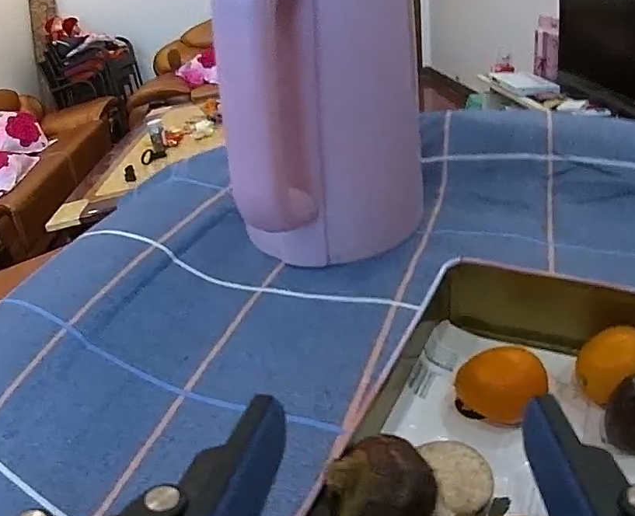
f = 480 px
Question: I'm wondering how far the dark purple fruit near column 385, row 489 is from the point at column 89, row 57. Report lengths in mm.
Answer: around 3938 mm

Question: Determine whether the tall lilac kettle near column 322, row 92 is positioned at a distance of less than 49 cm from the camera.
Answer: yep

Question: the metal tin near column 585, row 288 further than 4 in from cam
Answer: yep

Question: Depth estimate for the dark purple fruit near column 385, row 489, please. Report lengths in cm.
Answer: around 11.5 cm

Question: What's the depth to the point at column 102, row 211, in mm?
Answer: around 1328 mm

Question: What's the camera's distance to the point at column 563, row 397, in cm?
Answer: around 19.0 cm

